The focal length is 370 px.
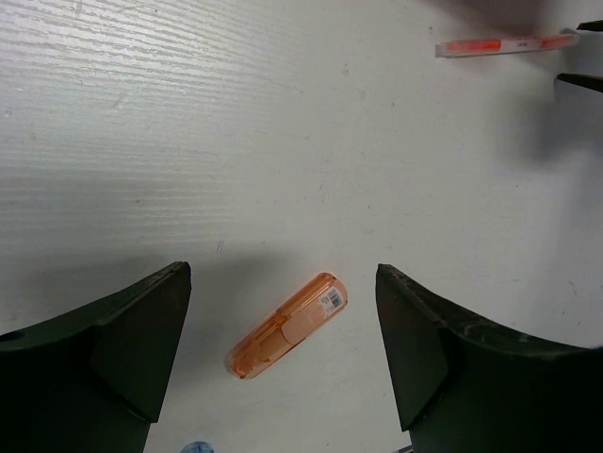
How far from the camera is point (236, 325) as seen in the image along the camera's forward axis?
0.720 ft

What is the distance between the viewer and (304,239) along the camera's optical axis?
22.7 centimetres

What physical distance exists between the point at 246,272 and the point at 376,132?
0.118 meters

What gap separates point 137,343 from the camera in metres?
0.100

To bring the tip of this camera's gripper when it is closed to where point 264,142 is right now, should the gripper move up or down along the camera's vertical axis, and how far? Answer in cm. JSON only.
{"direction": "up", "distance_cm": 6.4}

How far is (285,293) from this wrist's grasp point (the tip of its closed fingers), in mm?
84

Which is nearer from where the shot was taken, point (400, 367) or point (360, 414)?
point (400, 367)

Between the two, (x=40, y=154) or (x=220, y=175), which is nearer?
(x=40, y=154)

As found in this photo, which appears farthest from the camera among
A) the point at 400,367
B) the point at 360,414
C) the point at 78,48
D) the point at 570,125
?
the point at 570,125

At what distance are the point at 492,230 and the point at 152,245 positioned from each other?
275 millimetres

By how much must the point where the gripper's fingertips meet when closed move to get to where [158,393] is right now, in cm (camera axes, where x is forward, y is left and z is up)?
(-3.3, 3.8, -3.5)

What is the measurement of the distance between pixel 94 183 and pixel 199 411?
14.6 cm

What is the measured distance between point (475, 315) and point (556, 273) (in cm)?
38.1

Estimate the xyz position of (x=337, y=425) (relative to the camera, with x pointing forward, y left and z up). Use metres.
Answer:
(0.286, -0.034, -0.152)

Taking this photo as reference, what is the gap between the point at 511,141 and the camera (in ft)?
0.980

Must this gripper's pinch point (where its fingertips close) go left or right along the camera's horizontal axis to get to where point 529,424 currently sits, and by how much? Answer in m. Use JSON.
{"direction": "right", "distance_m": 0.041}

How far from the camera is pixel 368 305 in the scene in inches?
10.54

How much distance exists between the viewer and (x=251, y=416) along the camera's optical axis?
242 millimetres

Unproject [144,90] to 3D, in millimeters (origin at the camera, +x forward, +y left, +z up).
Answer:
(166, 68, 63)

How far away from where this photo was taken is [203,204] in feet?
0.629

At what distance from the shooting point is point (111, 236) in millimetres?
174

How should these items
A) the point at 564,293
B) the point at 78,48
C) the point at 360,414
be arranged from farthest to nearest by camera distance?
the point at 564,293 → the point at 360,414 → the point at 78,48

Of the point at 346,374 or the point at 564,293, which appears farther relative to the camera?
the point at 564,293

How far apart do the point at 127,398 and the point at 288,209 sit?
139 mm

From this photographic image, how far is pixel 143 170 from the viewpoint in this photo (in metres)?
0.174

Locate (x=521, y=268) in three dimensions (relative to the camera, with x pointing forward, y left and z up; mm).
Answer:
(355, -220, -37)

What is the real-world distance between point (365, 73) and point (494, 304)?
0.838 feet
